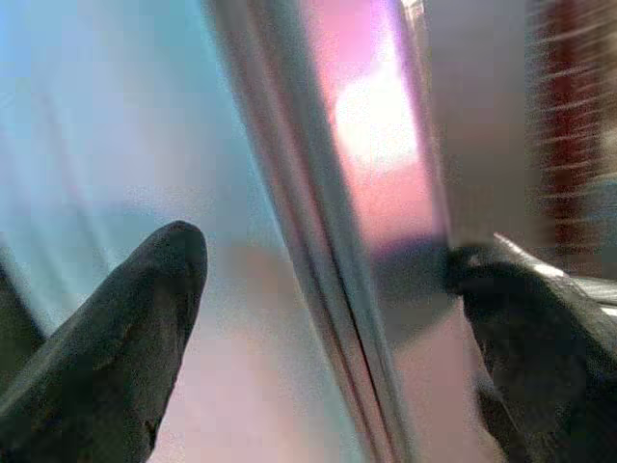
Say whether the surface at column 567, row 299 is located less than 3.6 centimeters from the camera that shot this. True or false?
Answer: False
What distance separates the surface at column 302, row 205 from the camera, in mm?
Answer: 86 millimeters
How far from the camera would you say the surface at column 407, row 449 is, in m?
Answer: 0.115 meters
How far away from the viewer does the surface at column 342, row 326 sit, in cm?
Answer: 9.5 centimeters
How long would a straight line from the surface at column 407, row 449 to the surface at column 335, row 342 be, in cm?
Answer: 4.6 centimeters
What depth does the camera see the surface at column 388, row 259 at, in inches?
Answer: 3.5 inches
